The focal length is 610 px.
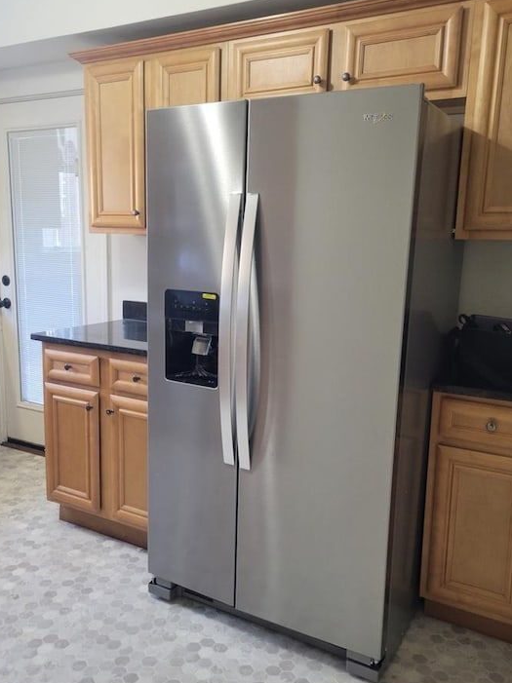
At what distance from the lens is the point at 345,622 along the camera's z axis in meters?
1.99

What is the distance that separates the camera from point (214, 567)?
222 centimetres

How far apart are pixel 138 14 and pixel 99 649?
260cm

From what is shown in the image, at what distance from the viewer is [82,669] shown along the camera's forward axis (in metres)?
1.96

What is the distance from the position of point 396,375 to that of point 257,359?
46cm

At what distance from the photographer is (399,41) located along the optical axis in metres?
2.20

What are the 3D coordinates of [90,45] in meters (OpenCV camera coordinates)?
(-0.84, -1.49, 3.07)

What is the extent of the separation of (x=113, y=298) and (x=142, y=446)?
3.78 feet

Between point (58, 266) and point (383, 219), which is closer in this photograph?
point (383, 219)

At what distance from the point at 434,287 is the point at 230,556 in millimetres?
1194

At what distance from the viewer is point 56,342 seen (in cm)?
279

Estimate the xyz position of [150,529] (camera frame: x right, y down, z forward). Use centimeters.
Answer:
(-42, 74, 236)

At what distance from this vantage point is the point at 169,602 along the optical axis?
7.77ft

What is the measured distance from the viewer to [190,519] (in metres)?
2.25

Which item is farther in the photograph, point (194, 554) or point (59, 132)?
point (59, 132)

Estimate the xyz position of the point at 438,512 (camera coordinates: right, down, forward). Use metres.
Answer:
(0.67, 0.63, 2.23)

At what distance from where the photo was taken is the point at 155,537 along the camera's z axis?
2357 mm

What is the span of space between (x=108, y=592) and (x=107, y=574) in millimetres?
145

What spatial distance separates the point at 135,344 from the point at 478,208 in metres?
1.50

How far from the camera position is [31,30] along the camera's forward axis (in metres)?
2.99

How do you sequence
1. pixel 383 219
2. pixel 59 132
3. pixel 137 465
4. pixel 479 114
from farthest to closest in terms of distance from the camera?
pixel 59 132, pixel 137 465, pixel 479 114, pixel 383 219

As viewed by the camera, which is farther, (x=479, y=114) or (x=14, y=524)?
(x=14, y=524)

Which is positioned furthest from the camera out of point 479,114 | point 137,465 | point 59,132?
point 59,132
